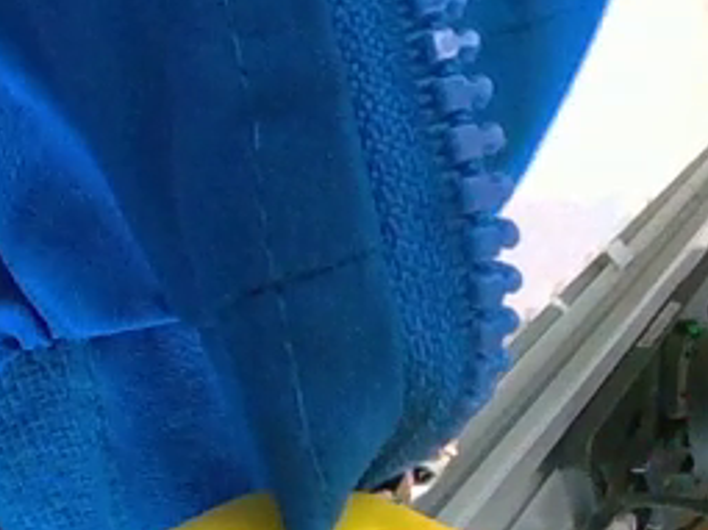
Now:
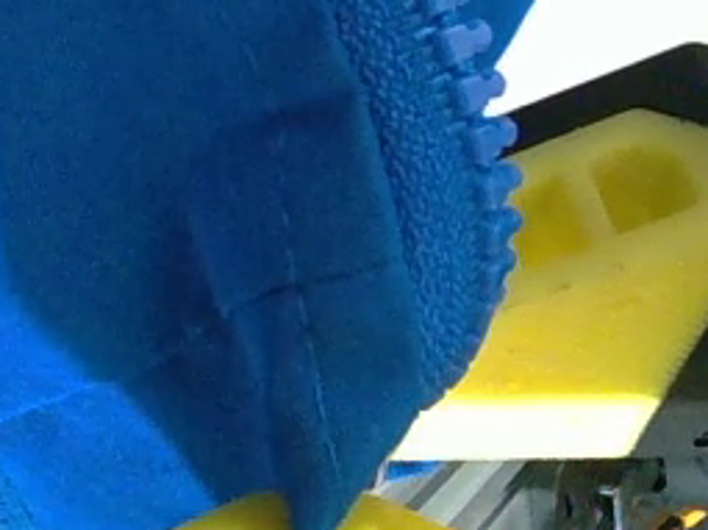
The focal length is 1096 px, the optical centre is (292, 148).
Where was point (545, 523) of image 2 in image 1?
[583, 502]
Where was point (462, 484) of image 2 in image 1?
[494, 466]
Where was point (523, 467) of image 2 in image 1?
[552, 446]
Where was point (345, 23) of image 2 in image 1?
moved
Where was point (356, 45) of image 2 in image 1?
moved
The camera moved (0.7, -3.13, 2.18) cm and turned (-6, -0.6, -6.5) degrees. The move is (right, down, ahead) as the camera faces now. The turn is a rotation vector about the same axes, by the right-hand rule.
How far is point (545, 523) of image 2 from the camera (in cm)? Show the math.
Match in image 1: (583, 502)
Lens distortion: small
Corrected for the turn = (583, 502) rotated by (6, 0.6, 6.5) degrees = (552, 410)
Parallax in y = 410 - 523 = -113 px
Pixels from centre = 410 - 148 = 262 px
Depth = (focal length * move down - pixels from centre * move ahead) / parallax = (1096 * (-3.13) - 262 * 2.18) / (-113) = (-3430.48 - 571.16) / (-113) = -4001.64 / (-113) = 35.4 cm
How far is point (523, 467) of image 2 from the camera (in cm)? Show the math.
Match in image 1: (552, 446)
Lens distortion: small
Corrected for the turn = (552, 446) rotated by (6, 0.6, 6.5) degrees = (530, 354)
Parallax in y = 354 - 467 = -113 px
Pixels from centre = 354 - 148 = 206 px
Depth = (focal length * move down - pixels from centre * move ahead) / parallax = (1096 * (-3.13) - 206 * 2.18) / (-113) = (-3430.48 - 449.08) / (-113) = -3879.56 / (-113) = 34.3 cm
